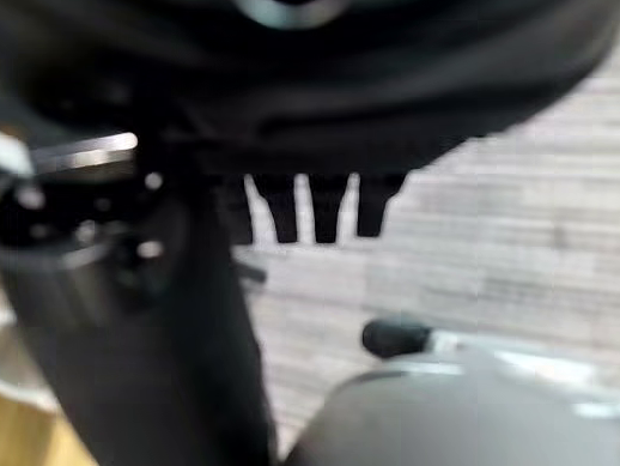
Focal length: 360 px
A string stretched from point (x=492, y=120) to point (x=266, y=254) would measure 64.4 cm.
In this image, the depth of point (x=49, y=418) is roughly 43.4 cm.
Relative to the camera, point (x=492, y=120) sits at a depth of 6.4 cm.
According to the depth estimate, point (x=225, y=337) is 8.7 cm from the camera.
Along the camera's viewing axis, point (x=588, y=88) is 56.1 cm out.
